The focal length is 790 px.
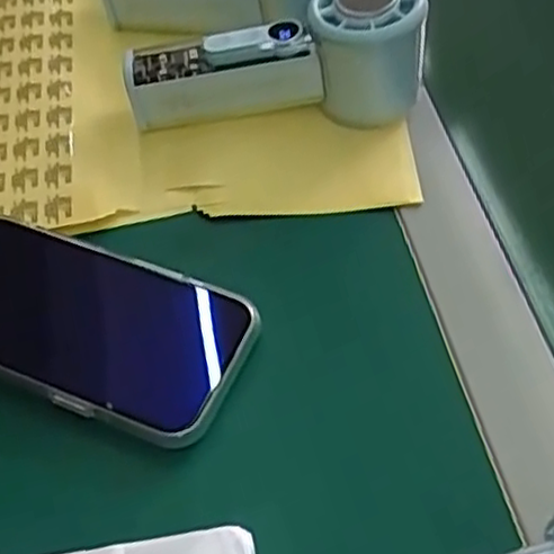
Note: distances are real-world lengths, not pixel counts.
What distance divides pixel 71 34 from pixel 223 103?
12.3cm

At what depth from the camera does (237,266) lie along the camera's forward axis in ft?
1.211

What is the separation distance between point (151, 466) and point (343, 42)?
0.228 metres

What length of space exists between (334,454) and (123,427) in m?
0.114

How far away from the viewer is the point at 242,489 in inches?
13.45

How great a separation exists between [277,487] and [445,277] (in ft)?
0.983

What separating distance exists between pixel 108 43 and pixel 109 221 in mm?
138

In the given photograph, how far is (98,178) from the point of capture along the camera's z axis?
1.325 ft

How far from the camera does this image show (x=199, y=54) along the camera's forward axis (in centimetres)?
41.3

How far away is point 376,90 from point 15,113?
195 mm

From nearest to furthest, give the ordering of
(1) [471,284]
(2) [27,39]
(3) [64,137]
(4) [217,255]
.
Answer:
1. (4) [217,255]
2. (3) [64,137]
3. (2) [27,39]
4. (1) [471,284]

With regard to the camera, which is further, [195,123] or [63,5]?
[63,5]

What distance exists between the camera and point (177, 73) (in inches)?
16.29

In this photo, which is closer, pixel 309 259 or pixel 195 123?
pixel 309 259

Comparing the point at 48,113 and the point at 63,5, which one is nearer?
the point at 48,113

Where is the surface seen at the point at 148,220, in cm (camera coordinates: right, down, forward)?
(-6.5, -2.9, 39.7)

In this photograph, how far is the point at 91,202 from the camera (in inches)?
15.50

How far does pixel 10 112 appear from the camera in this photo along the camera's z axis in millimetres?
429

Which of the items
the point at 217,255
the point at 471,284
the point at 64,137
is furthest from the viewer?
the point at 471,284

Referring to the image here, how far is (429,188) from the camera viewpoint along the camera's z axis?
0.569m

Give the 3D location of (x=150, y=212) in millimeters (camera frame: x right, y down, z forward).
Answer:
(-64, -33, 397)

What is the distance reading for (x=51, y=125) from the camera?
16.59 inches

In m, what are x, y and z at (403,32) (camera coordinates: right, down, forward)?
(0.061, -0.119, 0.393)
